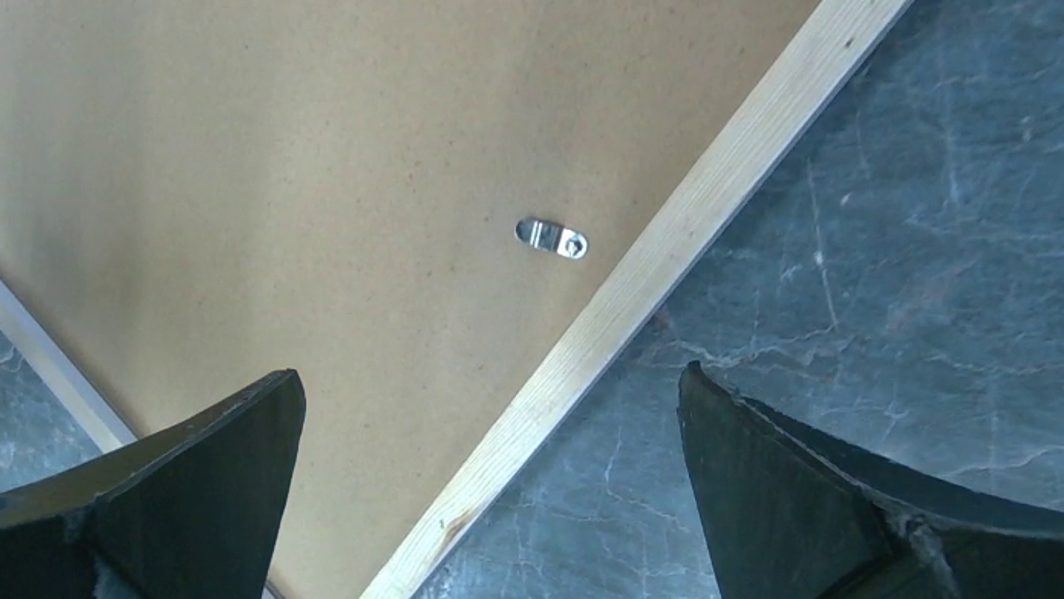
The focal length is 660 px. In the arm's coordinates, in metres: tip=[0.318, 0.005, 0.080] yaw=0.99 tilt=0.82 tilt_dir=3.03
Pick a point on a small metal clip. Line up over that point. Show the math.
Small metal clip: at (545, 236)
Going straight down, the gripper lands at: (567, 337)
Error right in the image ~ -0.010 m
Error up in the image ~ 0.029 m
Image right, in the arm's axes = (cos(yaw), sin(yaw)) = (cos(0.99), sin(0.99)) = (0.549, 0.836)
Image up, in the arm's axes = (-sin(yaw), cos(yaw)) = (-0.836, 0.549)
Move = error right * image right + error up * image up = -0.010 * (0.549, 0.836) + 0.029 * (-0.836, 0.549) = (-0.030, 0.008) m
Target = tip + move = (0.318, 0.005) + (-0.030, 0.008) = (0.288, 0.013) m
Distance to move = sqrt((-0.030)**2 + 0.008**2) = 0.031 m
Lined up already (within 0.02 m)? 0.031 >= 0.02, so no
